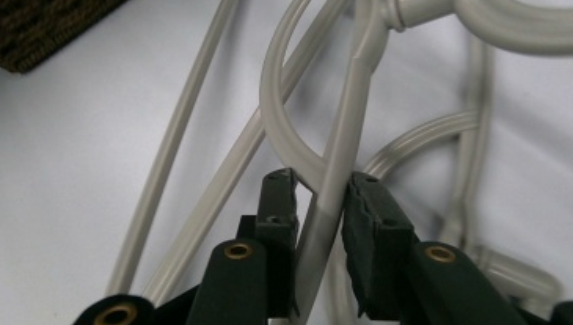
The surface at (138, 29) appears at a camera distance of 234 millimetres.
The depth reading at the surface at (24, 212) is 190 millimetres.
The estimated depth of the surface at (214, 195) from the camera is 158 millimetres.
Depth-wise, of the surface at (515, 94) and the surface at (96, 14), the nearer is the surface at (515, 94).
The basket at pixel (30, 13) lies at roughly 215 millimetres from the camera.
